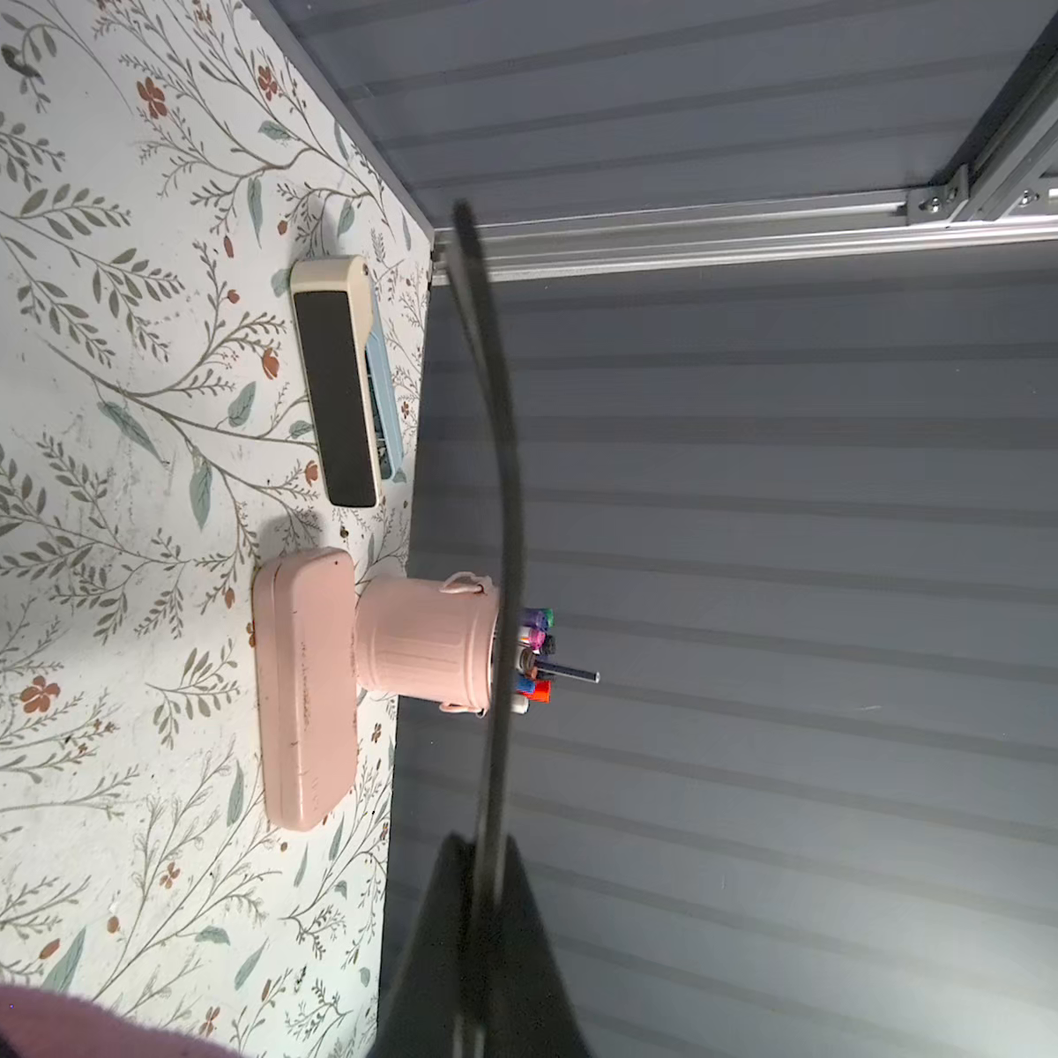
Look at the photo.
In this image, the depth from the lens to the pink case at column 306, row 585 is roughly 36 cm.
